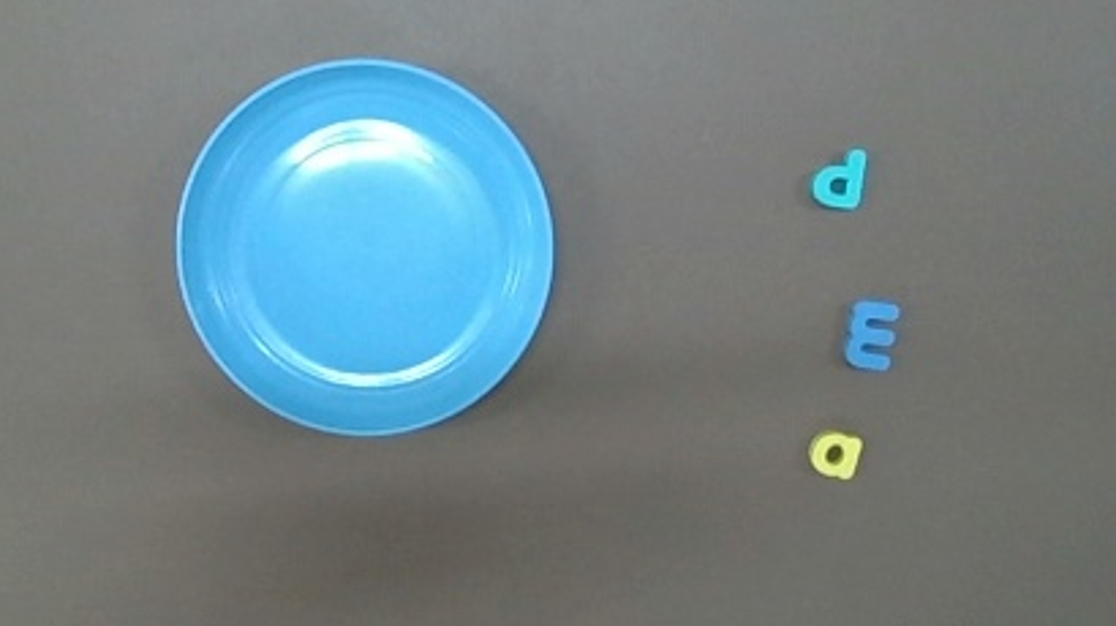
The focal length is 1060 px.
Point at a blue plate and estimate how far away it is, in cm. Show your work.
Position in the image: (366, 246)
Endpoints: (178, 247), (551, 247)
Apparent size = 551 - 178 = 373 px
Actual size ≈ 19.6 cm
Distance = focal length · actual size / apparent size = 1060 · 19.6 / 373 = 55.7 cm
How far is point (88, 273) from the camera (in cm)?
58.4
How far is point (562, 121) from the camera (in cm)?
56.3
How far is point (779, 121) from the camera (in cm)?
55.8
